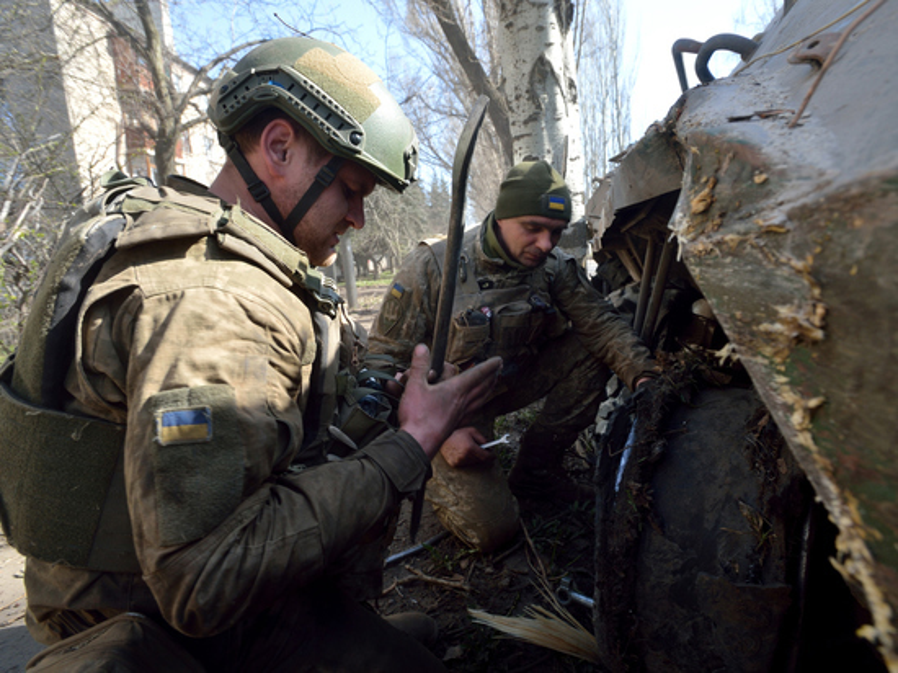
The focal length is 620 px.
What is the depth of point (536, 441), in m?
1.532
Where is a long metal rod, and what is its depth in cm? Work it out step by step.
Pixel: (454, 234)
Opposite edges: (438, 378), (480, 97)
Size in pixels = √((480 − 438)² + (378 − 97)²) = 284 px
Real size ≈ 40.0 cm
Depth = focal length × real size ÷ size in pixels = 620 × 40.0 ÷ 284 = 87.3 cm
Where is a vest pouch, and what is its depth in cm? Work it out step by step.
Pixel: (467, 337)
Opposite edges: (456, 363), (479, 311)
Size in pixels = √((479 − 456)² + (363 − 311)²) = 57 px
Real size ≈ 12.9 cm
Depth = focal length × real size ÷ size in pixels = 620 × 12.9 ÷ 57 = 140.3 cm
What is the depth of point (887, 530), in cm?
39.3
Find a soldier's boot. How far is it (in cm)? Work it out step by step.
Pixel: (546, 469)
Opposite edges: (521, 438), (575, 502)
Size in pixels = √((575 − 521)² + (502 − 438)²) = 84 px
Real size ≈ 20.5 cm
Depth = focal length × real size ÷ size in pixels = 620 × 20.5 ÷ 84 = 151.3 cm
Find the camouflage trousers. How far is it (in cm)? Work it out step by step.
Pixel: (539, 445)
Opposite edges: (453, 533), (585, 348)
Size in pixels = √((585 − 453)² + (533 − 348)²) = 227 px
Real size ≈ 55.8 cm
Depth = focal length × real size ÷ size in pixels = 620 × 55.8 ÷ 227 = 152.4 cm
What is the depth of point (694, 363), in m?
0.847
